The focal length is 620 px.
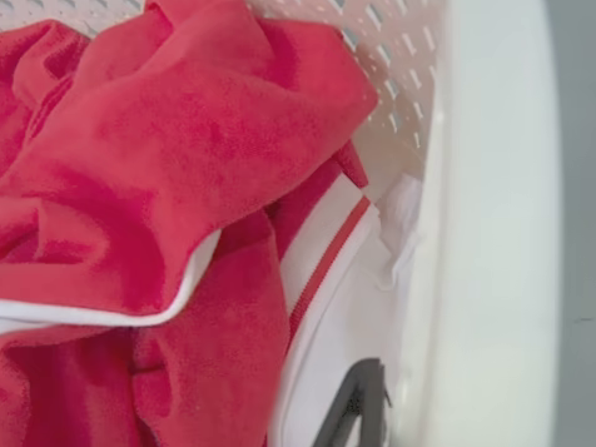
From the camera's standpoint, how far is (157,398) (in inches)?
6.11

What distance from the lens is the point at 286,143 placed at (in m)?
0.16

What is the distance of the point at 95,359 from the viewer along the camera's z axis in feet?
0.52

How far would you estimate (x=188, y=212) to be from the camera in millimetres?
146

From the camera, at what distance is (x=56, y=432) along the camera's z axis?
0.15 meters

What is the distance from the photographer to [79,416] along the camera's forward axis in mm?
155

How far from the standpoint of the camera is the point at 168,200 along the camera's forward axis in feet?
0.48

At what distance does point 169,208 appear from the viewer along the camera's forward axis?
0.481 ft

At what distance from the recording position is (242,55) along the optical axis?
0.17 m
